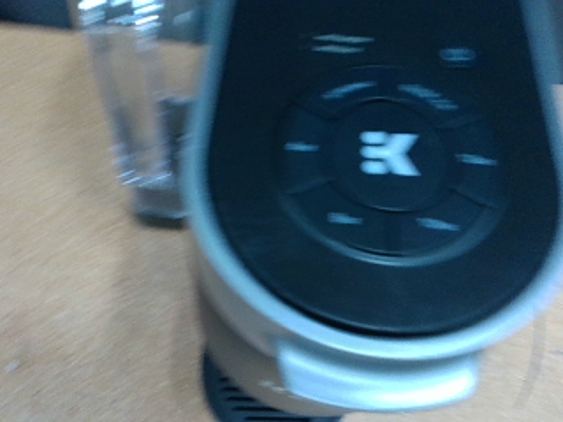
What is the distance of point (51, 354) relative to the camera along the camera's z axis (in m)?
0.417

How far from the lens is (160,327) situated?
1.430ft

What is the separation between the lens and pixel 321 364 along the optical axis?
14.4cm

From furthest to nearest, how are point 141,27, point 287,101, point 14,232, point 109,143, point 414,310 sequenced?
point 109,143 > point 14,232 > point 141,27 > point 287,101 > point 414,310

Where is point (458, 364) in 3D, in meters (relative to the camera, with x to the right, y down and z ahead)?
(0.045, 0.041, 0.144)

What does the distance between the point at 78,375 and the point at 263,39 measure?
0.334 metres

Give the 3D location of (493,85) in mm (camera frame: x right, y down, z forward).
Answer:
(66, -41, 177)

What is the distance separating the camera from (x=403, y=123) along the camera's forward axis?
6.53 inches

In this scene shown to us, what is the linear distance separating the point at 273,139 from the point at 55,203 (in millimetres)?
375

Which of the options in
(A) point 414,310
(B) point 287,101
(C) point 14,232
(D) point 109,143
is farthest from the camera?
(D) point 109,143

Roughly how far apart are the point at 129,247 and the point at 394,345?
36.6cm

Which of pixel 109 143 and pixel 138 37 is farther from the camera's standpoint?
pixel 109 143

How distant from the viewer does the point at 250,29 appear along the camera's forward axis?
0.584 feet

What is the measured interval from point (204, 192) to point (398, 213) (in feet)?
0.179

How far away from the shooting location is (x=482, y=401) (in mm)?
439

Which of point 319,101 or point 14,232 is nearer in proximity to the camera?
point 319,101

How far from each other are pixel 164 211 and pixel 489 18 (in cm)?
32.0

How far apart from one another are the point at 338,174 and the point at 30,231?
386mm

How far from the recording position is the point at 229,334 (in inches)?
7.40

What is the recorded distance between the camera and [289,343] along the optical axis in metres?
0.145

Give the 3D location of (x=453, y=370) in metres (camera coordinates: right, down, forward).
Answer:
(0.043, 0.042, 0.144)

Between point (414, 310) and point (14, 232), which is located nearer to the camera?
point (414, 310)

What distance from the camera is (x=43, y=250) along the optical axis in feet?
1.491
